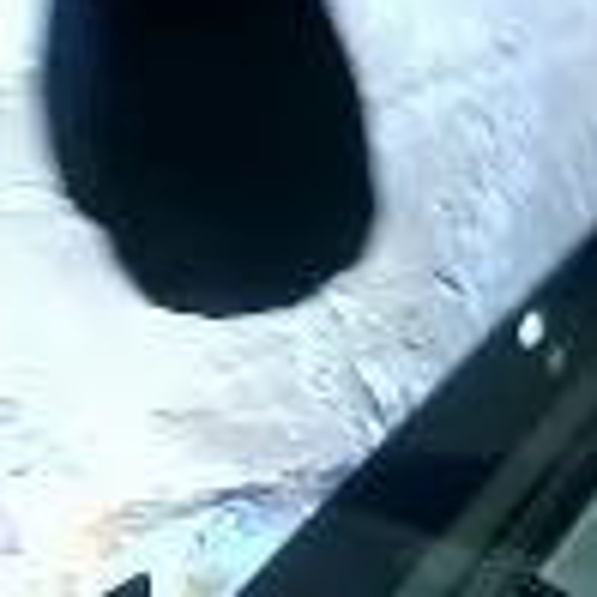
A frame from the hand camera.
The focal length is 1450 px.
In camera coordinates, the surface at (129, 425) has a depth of 29.9 cm.
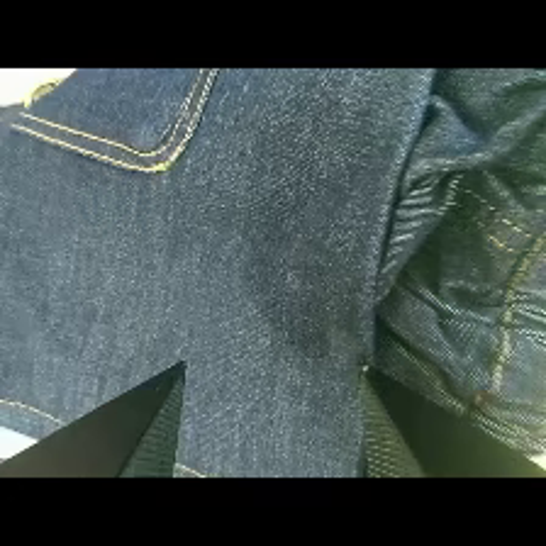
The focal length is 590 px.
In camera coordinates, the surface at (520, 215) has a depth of 16.2 cm.
